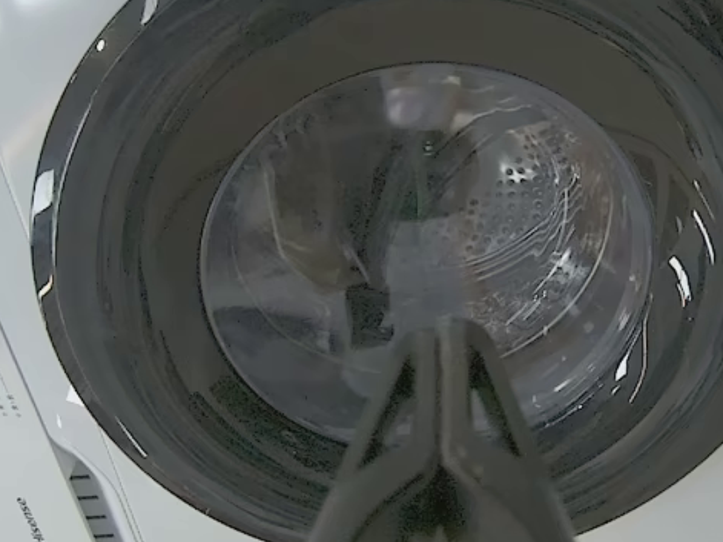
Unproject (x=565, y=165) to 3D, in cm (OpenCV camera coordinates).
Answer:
(12.8, -6.6, 46.4)

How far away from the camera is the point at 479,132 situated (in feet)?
1.495

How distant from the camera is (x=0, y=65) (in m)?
0.417

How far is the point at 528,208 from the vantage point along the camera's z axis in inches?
19.13

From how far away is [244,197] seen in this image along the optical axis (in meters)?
0.457

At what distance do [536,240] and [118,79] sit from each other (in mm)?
275

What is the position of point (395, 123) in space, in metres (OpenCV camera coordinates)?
(0.020, -0.088, 0.449)

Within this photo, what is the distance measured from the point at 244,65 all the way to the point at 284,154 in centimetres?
6.9

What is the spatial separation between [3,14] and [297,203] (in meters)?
0.188

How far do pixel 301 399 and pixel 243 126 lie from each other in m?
0.206

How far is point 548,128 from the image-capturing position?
45.0cm

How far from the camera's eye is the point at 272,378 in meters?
0.526

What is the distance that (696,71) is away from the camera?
38.8 cm

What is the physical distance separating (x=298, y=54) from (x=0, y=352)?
0.993 feet

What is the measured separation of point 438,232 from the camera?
0.495 metres

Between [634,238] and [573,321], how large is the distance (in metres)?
0.080

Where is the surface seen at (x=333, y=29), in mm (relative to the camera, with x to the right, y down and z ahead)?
(-14, -124, 385)

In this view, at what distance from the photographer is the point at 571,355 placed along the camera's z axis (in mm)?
533
